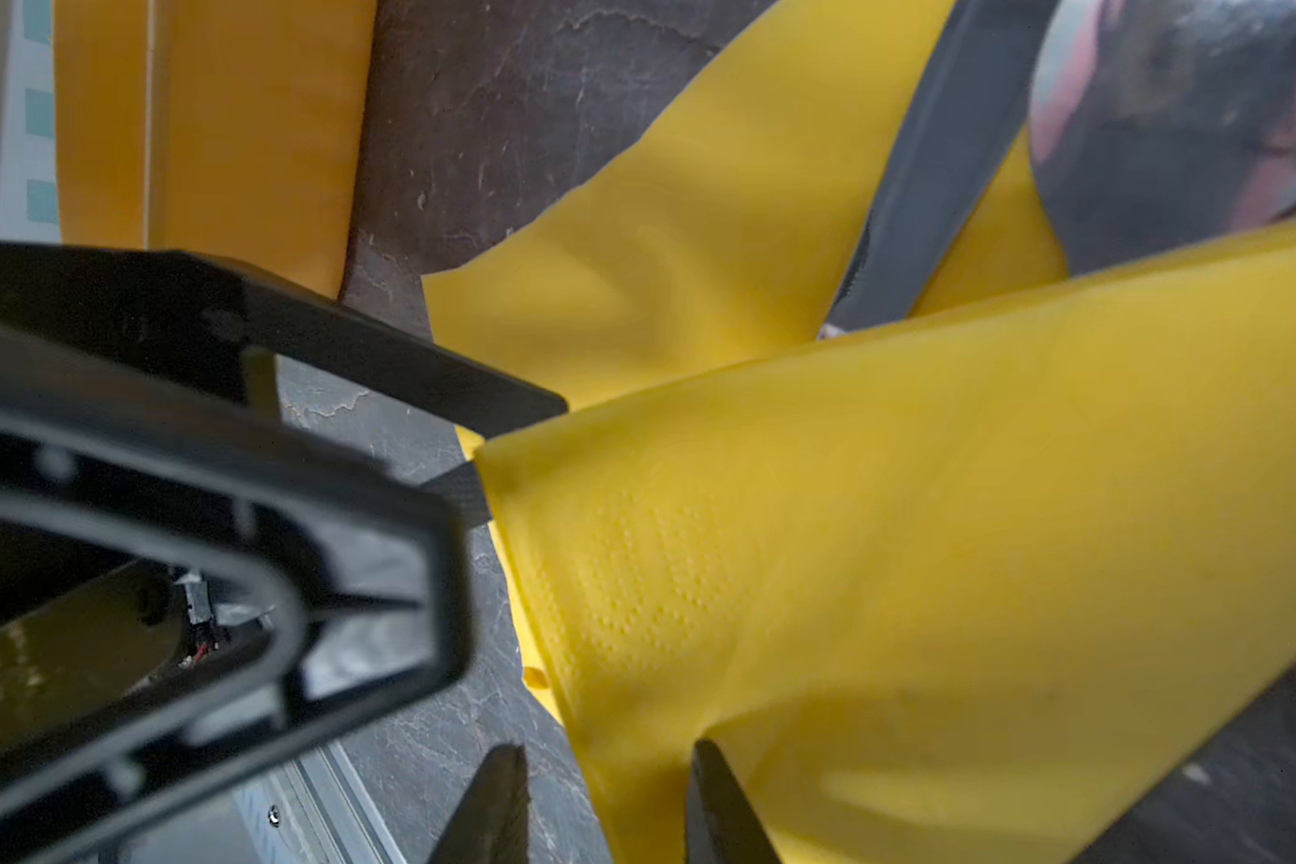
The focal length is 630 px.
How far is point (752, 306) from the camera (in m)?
0.122
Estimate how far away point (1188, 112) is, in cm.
7.5
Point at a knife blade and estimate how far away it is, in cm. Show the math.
Pixel: (965, 115)
Endpoints: (914, 94), (1015, 137)
Span in pixels = √((1015 - 914)² + (137 - 94)²) = 110 px
True span ≈ 1.6 cm
Depth = focal length × true span / span in pixels = 630 × 1.6 / 110 = 9.2 cm
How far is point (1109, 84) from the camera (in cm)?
7.9
